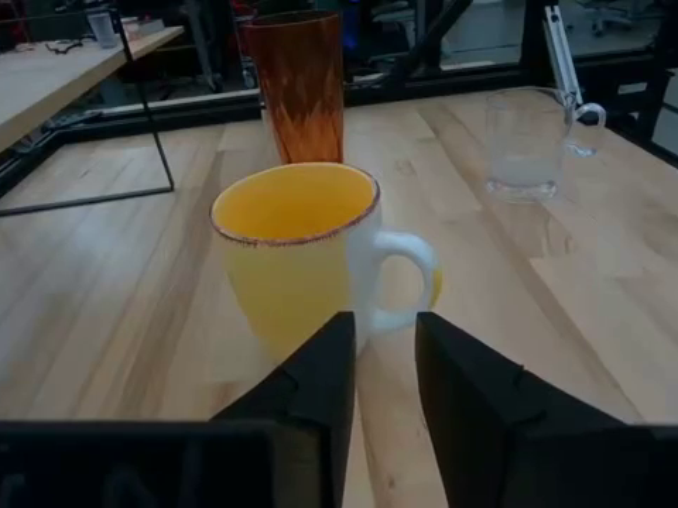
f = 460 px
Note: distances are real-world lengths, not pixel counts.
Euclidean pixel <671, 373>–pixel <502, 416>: 26.0 centimeters
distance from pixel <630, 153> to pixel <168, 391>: 50.5 centimeters
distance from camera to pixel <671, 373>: 25.3 centimeters
